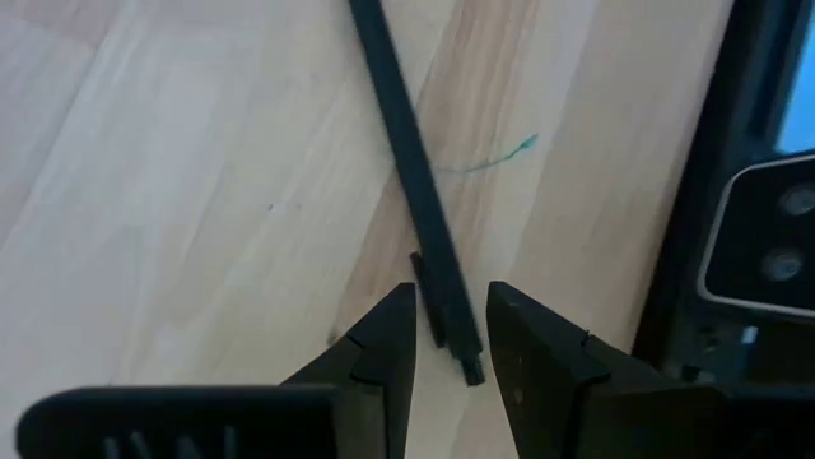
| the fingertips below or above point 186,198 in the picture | below |
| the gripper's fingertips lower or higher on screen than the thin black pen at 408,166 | lower |
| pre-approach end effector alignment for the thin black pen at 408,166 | left: 1.1 centimeters, up: 3.1 centimeters |
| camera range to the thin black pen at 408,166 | 12.7 centimeters |
